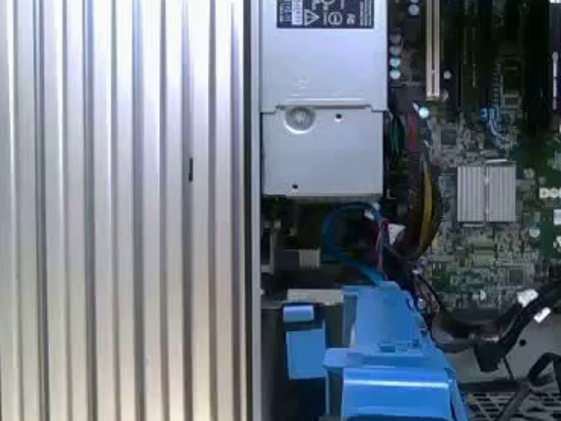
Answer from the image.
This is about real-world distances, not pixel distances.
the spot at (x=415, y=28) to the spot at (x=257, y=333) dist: 26.6 cm
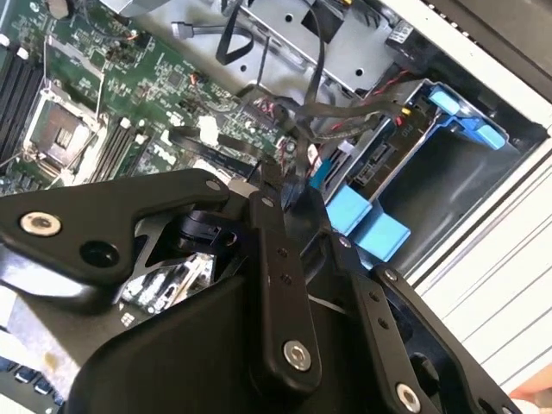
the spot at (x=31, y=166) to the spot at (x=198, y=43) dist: 23.1 cm
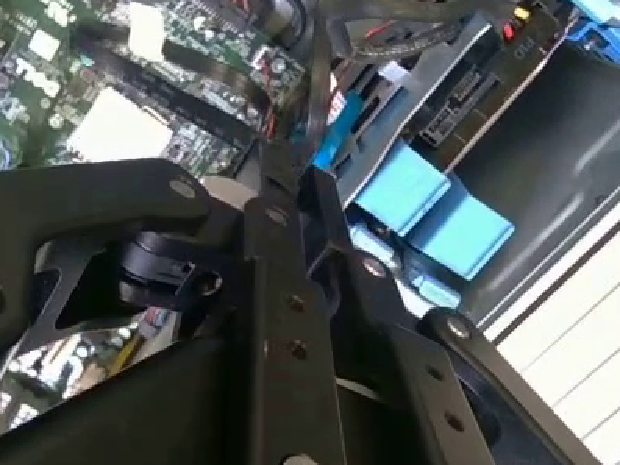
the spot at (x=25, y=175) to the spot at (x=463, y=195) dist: 16.2 cm
